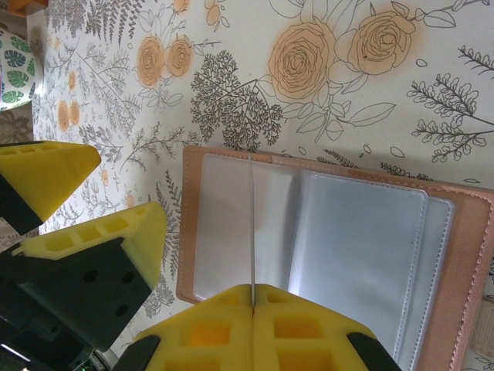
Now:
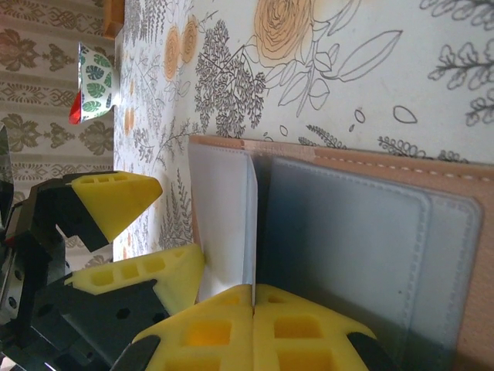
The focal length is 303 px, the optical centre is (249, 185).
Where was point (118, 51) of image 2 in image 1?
[36, 33]
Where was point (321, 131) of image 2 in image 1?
[337, 154]
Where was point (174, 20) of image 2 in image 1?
[152, 31]
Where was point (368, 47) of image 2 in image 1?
[373, 108]
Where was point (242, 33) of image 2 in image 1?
[254, 69]
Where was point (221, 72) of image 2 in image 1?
[229, 95]
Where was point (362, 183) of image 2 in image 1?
[371, 189]
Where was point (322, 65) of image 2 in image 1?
[337, 112]
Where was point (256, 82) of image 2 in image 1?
[272, 111]
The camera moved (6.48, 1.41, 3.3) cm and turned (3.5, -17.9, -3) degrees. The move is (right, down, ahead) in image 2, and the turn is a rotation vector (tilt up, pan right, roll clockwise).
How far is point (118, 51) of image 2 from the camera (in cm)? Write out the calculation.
Same point in image 1: (36, 33)
Lens distortion: small
Corrected for the turn = (36, 33) rotated by (-3.5, 17.9, 3) degrees = (165, 68)
Shift in x = 165 - 118 = 47 px
Pixels from centre = 165 - 249 = -84 px
Depth = (focal length * move right - pixels from centre * move ahead) / shift = (303 * 6.48 - (-84) * 3.3) / 47 = (1963.44 - (-277.2)) / 47 = 2240.64 / 47 = 47.7 cm
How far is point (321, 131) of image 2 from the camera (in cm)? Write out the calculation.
Same point in image 1: (337, 154)
Lens distortion: small
Corrected for the turn = (337, 154) rotated by (-3.5, 17.9, 3) degrees = (455, 177)
Shift in x = 455 - 321 = 134 px
Pixels from centre = 455 - 249 = 206 px
Depth = (focal length * move right - pixels from centre * move ahead) / shift = (303 * 6.48 - 206 * 3.3) / 134 = (1963.44 - 679.8) / 134 = 1283.64 / 134 = 9.6 cm
